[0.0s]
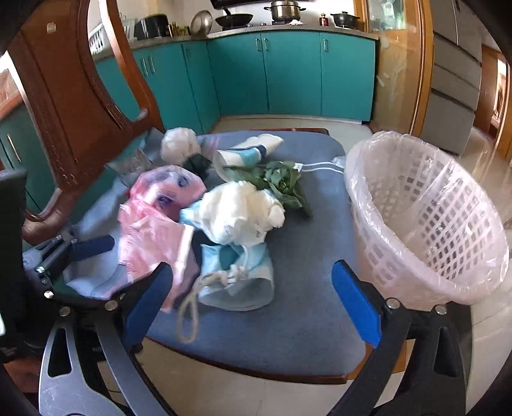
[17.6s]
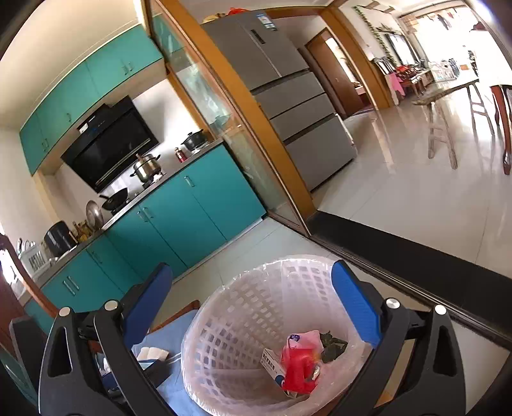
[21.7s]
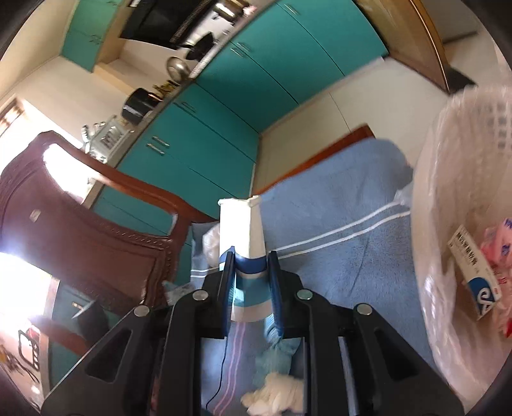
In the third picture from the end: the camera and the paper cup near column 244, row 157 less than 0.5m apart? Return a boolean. true
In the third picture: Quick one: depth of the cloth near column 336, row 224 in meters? 0.220m
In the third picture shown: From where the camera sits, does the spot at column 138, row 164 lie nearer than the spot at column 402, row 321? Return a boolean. false
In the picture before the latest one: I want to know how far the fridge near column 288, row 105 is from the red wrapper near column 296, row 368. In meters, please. 1.630m
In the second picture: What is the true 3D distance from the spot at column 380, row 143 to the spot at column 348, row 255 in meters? 1.512m
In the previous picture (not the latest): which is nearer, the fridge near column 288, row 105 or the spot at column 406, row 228 the spot at column 406, row 228
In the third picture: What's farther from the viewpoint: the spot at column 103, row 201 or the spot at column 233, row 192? the spot at column 233, row 192
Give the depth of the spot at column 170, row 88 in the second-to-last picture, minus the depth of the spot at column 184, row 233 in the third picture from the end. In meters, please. 1.548m
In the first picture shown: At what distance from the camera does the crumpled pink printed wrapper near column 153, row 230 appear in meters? 0.153m
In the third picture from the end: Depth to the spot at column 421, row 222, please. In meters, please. 0.273m
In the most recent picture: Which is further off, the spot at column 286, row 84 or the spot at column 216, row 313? the spot at column 286, row 84
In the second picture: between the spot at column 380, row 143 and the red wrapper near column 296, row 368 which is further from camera the spot at column 380, row 143
